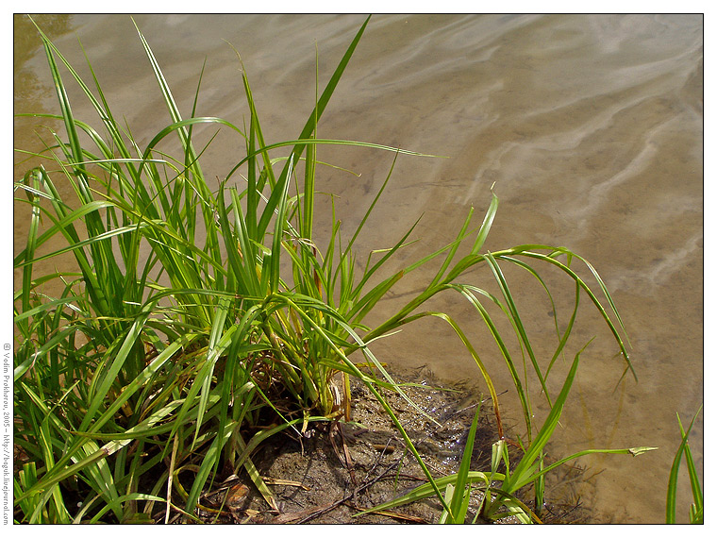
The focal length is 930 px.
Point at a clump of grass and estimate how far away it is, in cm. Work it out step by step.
Pixel: (216, 311)
Endpoints: (18, 321), (608, 297)
Size in the image = sqrt((608 - 18)^2 + (321 - 297)^2) = 590 px
Actual size: about 72.0 cm
Distance from the camera = focal length * actual size / size in the image = 930 * 72.0 / 590 = 113.5 cm
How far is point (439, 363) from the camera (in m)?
1.392
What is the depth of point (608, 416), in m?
1.300
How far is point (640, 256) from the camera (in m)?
1.575
